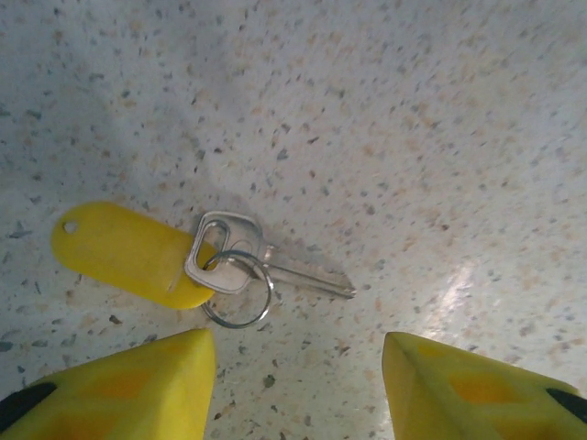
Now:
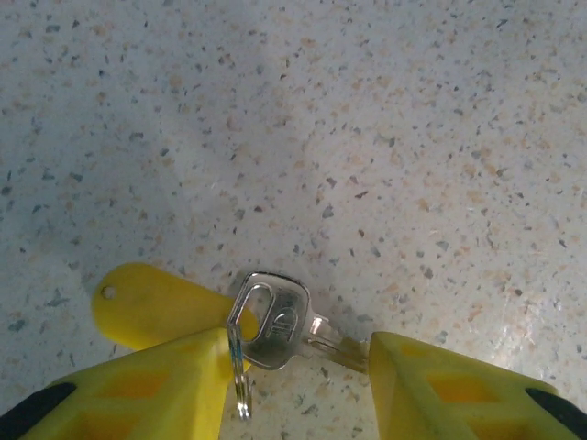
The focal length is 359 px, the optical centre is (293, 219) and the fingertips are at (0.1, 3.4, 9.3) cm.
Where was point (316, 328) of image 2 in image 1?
[270, 255]
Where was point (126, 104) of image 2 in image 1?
[84, 45]
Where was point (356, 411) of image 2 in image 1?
[305, 327]
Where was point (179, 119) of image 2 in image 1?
[140, 63]
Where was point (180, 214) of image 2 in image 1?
[142, 153]
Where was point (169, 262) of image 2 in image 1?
[132, 197]
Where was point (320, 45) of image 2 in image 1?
[278, 0]
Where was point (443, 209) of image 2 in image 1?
[385, 155]
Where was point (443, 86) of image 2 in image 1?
[388, 46]
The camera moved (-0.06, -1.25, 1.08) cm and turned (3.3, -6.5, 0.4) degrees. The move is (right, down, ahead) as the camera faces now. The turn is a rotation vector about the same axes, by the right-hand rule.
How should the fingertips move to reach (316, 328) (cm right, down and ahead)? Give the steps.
Same point in image 1: (270, 255)
Lens distortion: small
With the camera's turn undone = (270, 255) rotated by (-3.3, 6.5, -0.4) degrees = (311, 276)
Disparity in y = 276 − 328 = -52 px
Pixels from centre = 276 − 219 = 57 px
Depth = (focal length × move down − pixels from centre × move ahead) ÷ disparity = (359 × (-1.25) − 57 × 1.08) ÷ (-52) = (-448.75 − 61.56) ÷ (-52) = -510.31 ÷ (-52) = 9.8 cm
Right of the camera = (x − centre x) × depth ÷ focal length = (316 − 293) × 9.8 ÷ 359 = 0.6 cm
Down from the camera = (y − centre y) × depth ÷ focal length = (328 − 219) × 9.8 ÷ 359 = 3.0 cm
From the fingertips = (right, down, depth) − fingertips = (0.6, 3.0, 9.8) − (0.1, 3.4, 9.3) = (0.5, -0.4, 0.5) cm
Between the fingers? maybe
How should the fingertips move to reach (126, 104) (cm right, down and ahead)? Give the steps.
Same point in image 1: (84, 45)
Lens distortion: small, but the parallax is too slight for a reliable depth
Depth ≈ 11.5 cm
Right of the camera = (x − centre x) × depth ÷ focal length = (126 − 293) × 11.5 ÷ 359 = -5.3 cm
Down from the camera = (y − centre y) × depth ÷ focal length = (104 − 219) × 11.5 ÷ 359 = -3.7 cm
From the fingertips = (right, down, depth) − fingertips = (-5.3, -3.7, 11.5) − (0.1, 3.4, 9.3) = (-5.4, -7.1, 2.2) cm
Between the fingers? no
